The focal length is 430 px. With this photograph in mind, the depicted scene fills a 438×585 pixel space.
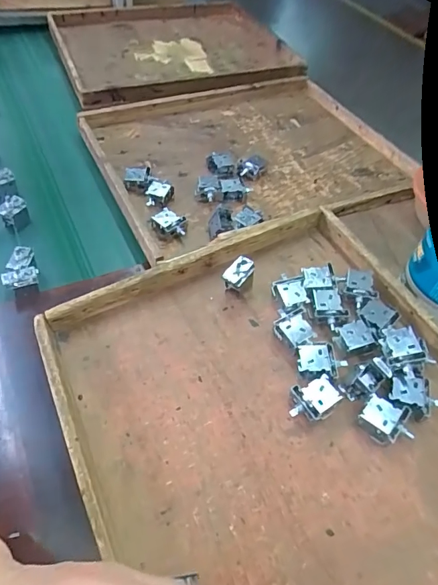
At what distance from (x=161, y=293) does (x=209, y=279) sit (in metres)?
0.064

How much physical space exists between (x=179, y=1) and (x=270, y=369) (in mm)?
882

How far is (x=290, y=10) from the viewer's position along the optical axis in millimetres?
2166

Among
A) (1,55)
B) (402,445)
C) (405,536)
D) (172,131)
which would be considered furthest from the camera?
(1,55)

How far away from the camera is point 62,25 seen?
975mm

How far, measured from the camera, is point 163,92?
0.793 m

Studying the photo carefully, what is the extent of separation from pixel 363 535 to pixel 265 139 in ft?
2.047

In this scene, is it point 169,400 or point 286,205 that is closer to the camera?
point 169,400

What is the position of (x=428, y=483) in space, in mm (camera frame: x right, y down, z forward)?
(193, 175, 398)

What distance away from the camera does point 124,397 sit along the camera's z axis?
46.4 cm

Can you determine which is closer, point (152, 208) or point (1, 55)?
point (152, 208)

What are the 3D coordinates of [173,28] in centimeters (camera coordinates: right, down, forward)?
(-10.2, -59.7, 97.9)

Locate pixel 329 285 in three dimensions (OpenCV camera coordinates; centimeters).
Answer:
(12.9, -0.8, 50.7)

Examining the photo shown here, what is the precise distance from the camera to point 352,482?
15.93 inches

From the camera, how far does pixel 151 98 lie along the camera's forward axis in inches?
31.18

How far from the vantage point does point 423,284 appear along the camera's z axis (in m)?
0.498

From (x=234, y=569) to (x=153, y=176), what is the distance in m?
0.526

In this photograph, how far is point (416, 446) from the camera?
41.9 centimetres

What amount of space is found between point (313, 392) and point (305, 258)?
0.193 metres

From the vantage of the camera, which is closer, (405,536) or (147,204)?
(405,536)

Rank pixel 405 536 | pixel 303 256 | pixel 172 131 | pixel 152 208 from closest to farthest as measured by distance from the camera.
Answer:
pixel 405 536 → pixel 303 256 → pixel 152 208 → pixel 172 131

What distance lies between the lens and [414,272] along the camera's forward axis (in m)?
0.511

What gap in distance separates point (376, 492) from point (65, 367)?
345mm
